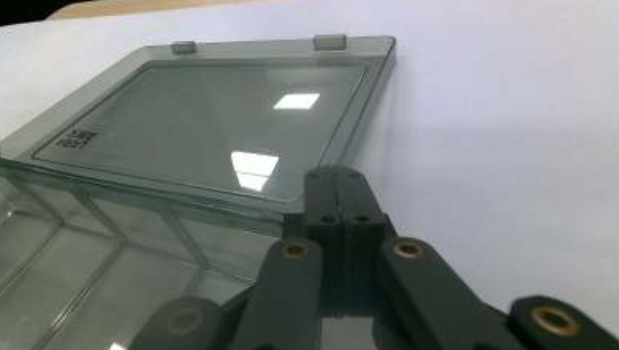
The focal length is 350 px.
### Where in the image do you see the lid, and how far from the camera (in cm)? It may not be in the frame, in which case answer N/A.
227,125, 19.5cm

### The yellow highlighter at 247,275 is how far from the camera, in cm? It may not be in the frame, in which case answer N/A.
N/A

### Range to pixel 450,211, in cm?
13.1

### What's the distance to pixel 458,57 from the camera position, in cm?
18.5

